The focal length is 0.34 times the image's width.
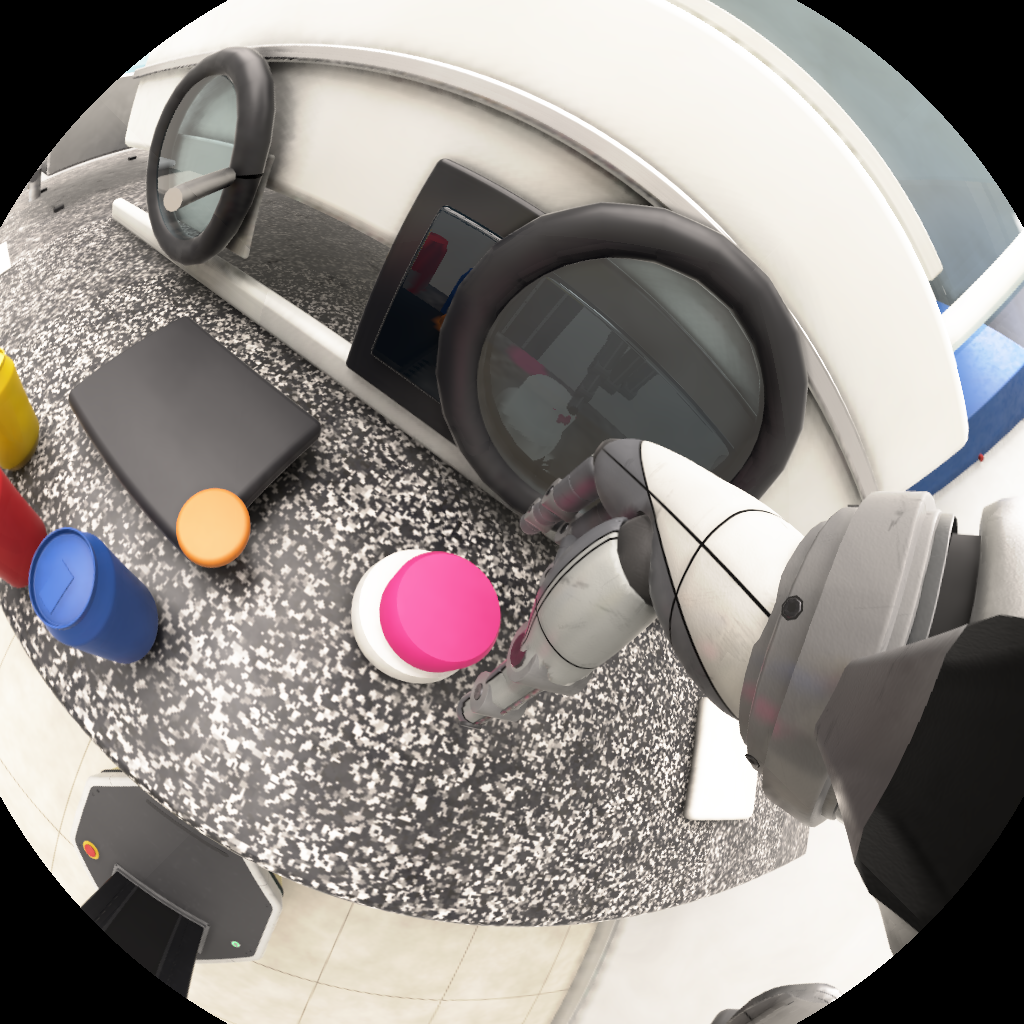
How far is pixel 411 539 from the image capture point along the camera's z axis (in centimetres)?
29.8

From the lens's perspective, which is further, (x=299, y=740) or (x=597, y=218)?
(x=299, y=740)

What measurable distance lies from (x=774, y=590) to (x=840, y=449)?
0.954 feet

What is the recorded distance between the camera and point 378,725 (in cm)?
20.7

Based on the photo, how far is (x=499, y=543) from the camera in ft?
1.150

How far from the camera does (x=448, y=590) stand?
0.208 metres

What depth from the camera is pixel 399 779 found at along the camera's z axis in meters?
0.192

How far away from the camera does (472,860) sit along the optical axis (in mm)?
177

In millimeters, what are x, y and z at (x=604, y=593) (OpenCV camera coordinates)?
(23, 20, 83)

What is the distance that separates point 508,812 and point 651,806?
0.196m

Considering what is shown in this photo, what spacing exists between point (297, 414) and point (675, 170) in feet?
1.056

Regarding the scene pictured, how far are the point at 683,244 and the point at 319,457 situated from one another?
1.032 ft

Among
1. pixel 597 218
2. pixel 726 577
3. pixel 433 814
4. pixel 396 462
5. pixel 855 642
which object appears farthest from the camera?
pixel 396 462

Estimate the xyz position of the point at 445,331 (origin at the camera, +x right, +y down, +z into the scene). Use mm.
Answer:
(-45, -122, 214)

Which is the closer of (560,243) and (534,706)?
(560,243)

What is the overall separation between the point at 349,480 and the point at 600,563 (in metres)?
0.266

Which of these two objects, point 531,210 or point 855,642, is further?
point 531,210

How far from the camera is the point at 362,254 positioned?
1.584 ft

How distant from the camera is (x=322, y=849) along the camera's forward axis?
5.24 inches

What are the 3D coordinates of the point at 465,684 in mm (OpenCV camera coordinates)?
(-37, 139, 260)

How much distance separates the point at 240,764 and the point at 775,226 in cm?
48.8

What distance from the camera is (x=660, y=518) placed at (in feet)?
0.256

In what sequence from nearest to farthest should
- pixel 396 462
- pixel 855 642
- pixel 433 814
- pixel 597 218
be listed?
pixel 855 642
pixel 597 218
pixel 433 814
pixel 396 462
